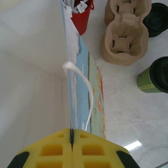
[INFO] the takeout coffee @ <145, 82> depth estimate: 38 cm
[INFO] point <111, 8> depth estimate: 37 cm
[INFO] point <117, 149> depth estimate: 6 cm
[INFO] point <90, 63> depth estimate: 22 cm
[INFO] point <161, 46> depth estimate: 48 cm
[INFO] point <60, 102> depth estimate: 37 cm
